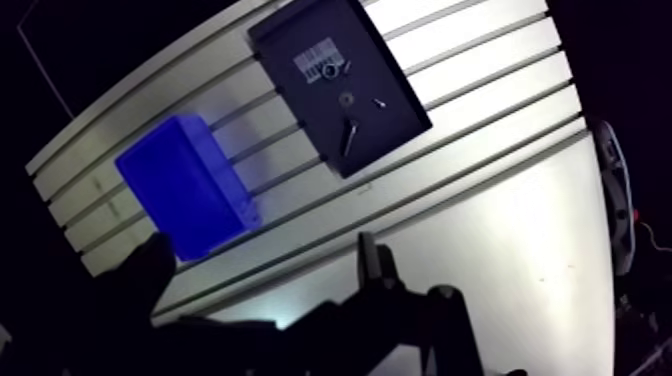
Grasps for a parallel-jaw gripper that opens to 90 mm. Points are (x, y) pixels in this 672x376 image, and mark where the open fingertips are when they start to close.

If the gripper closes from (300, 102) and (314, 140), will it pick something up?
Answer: No

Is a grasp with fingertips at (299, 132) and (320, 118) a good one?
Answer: Yes

